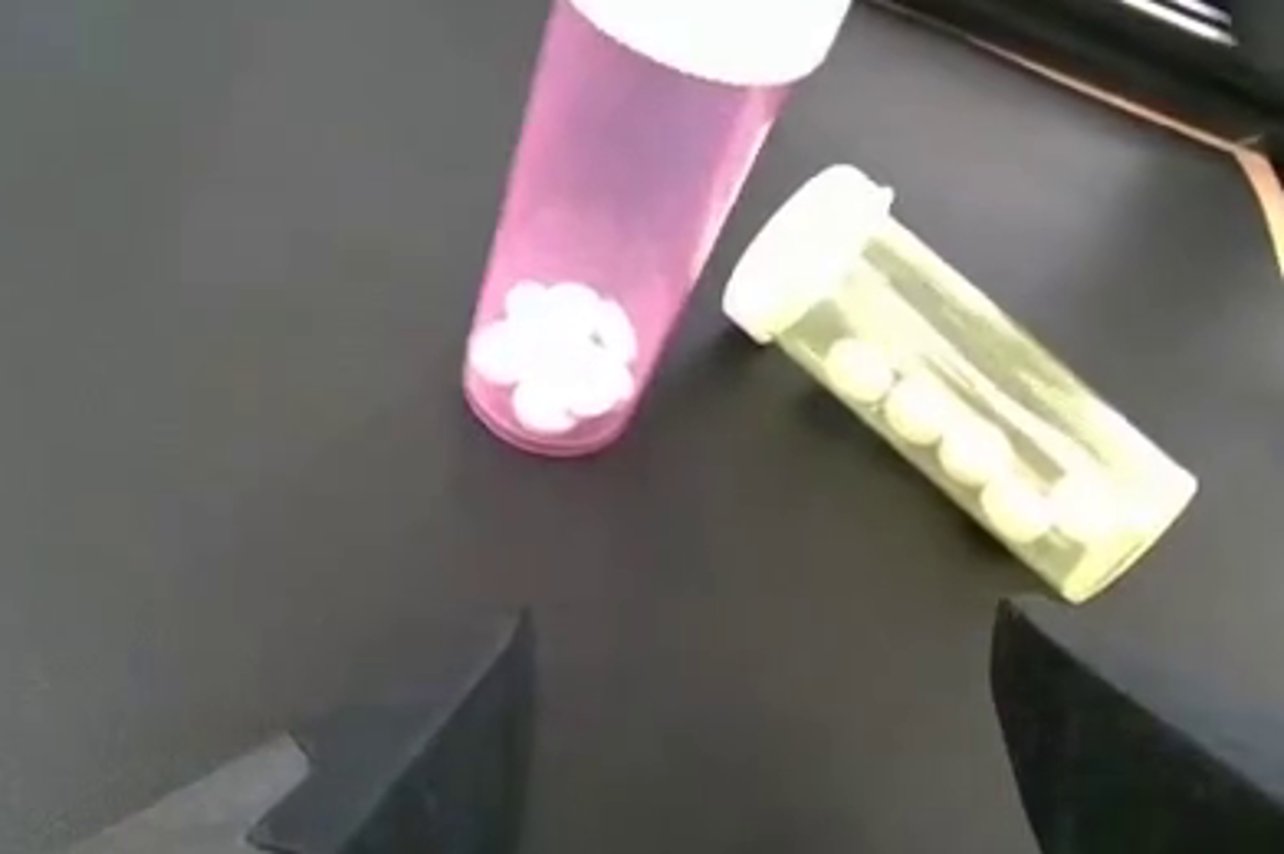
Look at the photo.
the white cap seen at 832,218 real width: 12 mm
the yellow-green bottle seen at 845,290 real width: 23 mm
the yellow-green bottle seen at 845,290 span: 64 mm
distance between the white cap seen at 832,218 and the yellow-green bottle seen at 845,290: 10 mm
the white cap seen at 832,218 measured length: 26 mm
